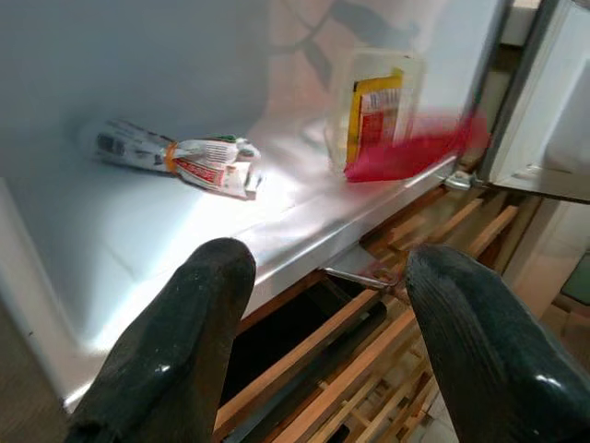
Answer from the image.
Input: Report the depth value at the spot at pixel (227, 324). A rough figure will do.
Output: 0.08 m
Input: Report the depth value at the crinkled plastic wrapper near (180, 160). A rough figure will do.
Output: 0.26 m
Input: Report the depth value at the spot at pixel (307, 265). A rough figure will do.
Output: 0.24 m
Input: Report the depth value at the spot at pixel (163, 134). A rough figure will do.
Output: 0.34 m
